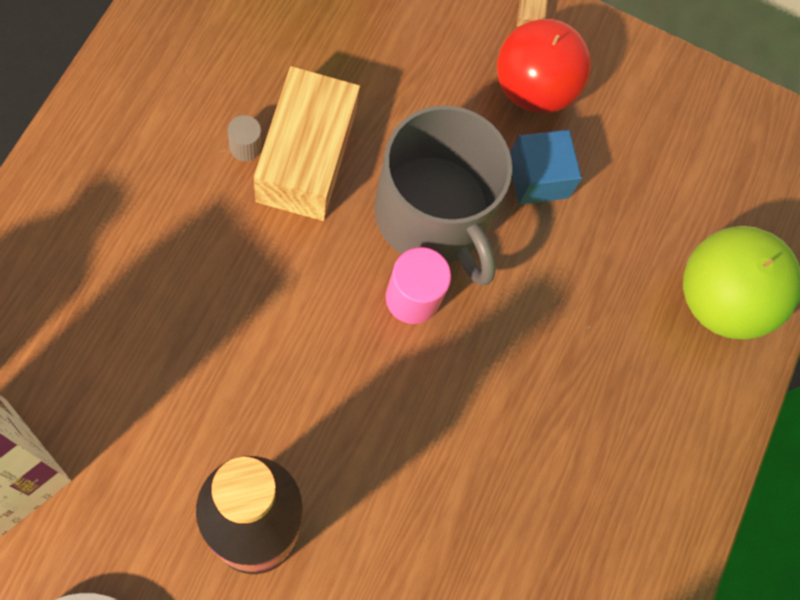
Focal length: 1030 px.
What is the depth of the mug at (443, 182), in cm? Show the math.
Real span ≈ 10.3 cm
Edge pixels: (432, 249), (456, 107)
Span in the image = √((456 − 432)² + (249 − 107)²) = 144 px
Depth = focal length × real span ÷ span in the image = 1030 × 10.3 ÷ 144 = 73.7 cm
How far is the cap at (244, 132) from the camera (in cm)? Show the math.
Real span ≈ 3.4 cm
Edge pixels: (244, 116), (244, 160)
Span in the image = 160 − 116 = 44 px
Depth = focal length × real span ÷ span in the image = 1030 × 3.4 ÷ 44 = 79.6 cm
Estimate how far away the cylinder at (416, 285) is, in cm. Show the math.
Real span ≈ 3.9 cm
Edge pixels: (392, 273), (442, 298)
Span in the image = √((442 − 392)² + (298 − 273)²) = 56 px
Depth = focal length × real span ÷ span in the image = 1030 × 3.9 ÷ 56 = 71.7 cm
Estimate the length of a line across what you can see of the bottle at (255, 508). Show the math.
Real span ≈ 5.9 cm
Edge pixels: (214, 551), (290, 474)
Span in the image = √((290 − 214)² + (551 − 474)²) = 108 px
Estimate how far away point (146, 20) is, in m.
0.824
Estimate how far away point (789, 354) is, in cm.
79.8
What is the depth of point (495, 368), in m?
0.769
